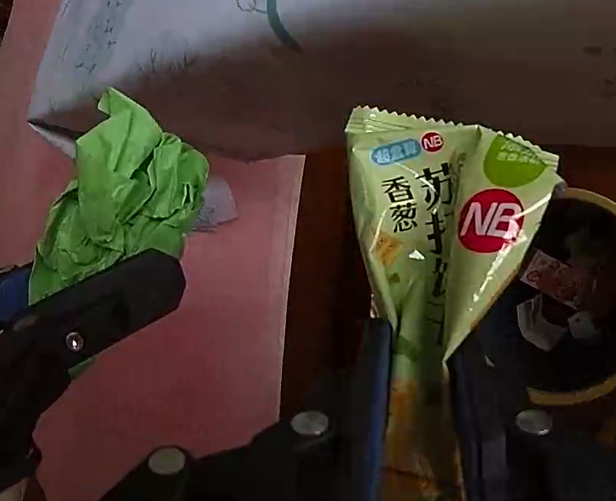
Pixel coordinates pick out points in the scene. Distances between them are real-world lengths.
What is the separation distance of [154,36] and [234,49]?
0.213ft

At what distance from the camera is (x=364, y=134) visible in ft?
0.443

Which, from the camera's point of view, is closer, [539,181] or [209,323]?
[539,181]

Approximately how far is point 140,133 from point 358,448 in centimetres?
9.2

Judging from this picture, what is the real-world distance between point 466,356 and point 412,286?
2.5 centimetres

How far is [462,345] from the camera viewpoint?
10.0 centimetres

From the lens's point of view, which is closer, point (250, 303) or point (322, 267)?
point (250, 303)

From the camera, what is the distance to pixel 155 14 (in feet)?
0.687

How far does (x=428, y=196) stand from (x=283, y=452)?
0.253 ft

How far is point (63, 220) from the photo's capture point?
0.406 feet

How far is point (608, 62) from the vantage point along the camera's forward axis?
0.113 meters

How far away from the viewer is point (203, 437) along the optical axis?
0.543 meters

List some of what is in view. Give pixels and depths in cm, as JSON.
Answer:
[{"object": "green snack packet", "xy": [439, 233], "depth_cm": 11.8}]

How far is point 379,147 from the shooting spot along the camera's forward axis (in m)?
0.132

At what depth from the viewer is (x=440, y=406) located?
101mm

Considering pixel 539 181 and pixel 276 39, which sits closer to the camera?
pixel 539 181

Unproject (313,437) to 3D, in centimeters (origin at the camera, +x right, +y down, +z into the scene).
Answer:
(0.0, 3.4, 8.0)

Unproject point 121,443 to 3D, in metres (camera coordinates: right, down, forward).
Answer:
(-0.218, 0.214, 0.468)
